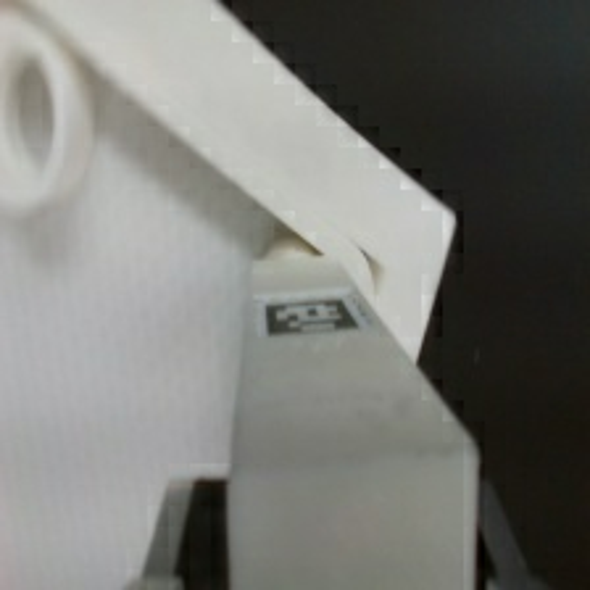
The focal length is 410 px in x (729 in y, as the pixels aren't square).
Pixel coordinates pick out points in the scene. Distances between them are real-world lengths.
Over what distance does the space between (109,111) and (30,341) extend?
0.204 feet

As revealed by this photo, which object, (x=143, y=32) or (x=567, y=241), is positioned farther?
(x=567, y=241)

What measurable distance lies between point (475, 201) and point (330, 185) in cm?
7.5

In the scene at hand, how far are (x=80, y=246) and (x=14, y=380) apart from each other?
4.2 cm

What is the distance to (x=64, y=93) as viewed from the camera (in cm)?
13.8

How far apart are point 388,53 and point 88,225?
0.418 ft

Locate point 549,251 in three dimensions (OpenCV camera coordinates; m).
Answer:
(0.113, -0.010, 0.189)

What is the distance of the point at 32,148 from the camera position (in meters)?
0.16

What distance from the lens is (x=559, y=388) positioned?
19.7 cm

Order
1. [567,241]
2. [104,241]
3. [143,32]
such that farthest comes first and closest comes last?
[567,241]
[104,241]
[143,32]

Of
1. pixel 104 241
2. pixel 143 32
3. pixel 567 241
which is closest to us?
pixel 143 32

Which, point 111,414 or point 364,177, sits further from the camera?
point 111,414

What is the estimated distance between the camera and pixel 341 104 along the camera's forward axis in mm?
173

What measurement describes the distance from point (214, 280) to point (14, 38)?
0.08 meters

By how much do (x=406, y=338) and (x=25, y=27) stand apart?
0.470 feet

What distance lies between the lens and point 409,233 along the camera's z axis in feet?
0.50

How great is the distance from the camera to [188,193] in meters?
0.17

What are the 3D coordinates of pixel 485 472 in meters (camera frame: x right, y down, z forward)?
(0.089, 0.049, 0.198)

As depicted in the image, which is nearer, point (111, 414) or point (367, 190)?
point (367, 190)

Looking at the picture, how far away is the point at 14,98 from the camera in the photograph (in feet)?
0.51

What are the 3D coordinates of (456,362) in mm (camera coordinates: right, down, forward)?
(72, 18, 191)

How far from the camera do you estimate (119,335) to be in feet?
0.57

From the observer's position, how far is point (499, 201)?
7.24 inches
